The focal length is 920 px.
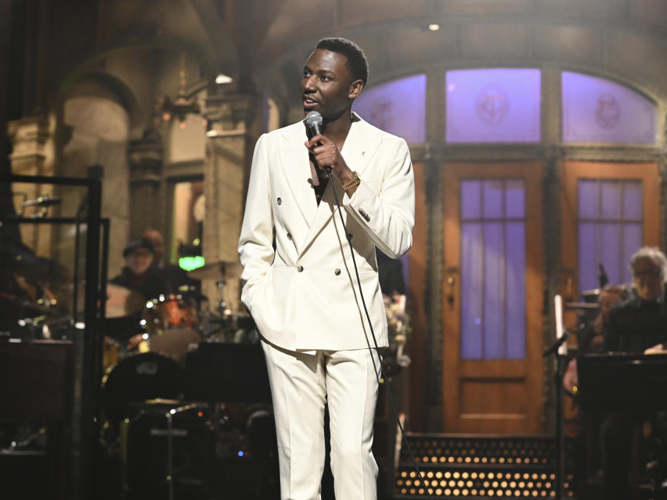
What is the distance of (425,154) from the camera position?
8610 mm

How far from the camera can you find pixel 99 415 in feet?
19.1

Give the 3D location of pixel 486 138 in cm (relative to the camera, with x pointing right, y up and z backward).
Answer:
(144, 105, -862)

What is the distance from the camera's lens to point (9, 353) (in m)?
3.87

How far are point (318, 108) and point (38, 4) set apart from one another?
703 cm

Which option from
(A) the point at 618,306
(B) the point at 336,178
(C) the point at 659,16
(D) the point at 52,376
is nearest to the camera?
(B) the point at 336,178

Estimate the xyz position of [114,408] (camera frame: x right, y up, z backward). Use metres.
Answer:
(-1.39, -1.00, -5.82)

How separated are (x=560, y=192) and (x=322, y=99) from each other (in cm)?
660

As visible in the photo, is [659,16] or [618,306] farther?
[659,16]

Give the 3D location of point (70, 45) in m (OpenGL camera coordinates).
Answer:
(-2.40, 1.86, -8.39)

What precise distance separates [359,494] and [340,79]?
1.00m

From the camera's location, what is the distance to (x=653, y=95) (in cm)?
849

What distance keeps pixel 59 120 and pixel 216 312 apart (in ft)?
9.18

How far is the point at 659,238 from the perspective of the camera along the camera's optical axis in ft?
27.4

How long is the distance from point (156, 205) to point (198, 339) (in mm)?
2956

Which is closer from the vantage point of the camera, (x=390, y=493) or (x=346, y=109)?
(x=346, y=109)

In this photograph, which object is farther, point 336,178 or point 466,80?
point 466,80

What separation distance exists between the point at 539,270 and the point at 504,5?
2446 millimetres

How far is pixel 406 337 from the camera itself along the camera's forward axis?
6.67m

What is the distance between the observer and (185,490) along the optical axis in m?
5.68

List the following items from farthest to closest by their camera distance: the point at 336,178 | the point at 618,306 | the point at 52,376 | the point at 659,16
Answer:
the point at 659,16 → the point at 618,306 → the point at 52,376 → the point at 336,178

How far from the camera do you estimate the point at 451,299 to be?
336 inches

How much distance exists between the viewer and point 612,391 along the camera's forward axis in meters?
4.65
